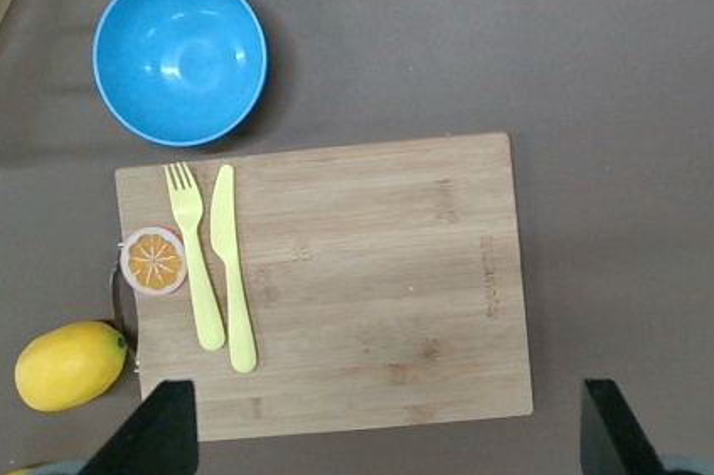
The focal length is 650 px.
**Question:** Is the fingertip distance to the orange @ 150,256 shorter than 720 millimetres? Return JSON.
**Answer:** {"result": true}

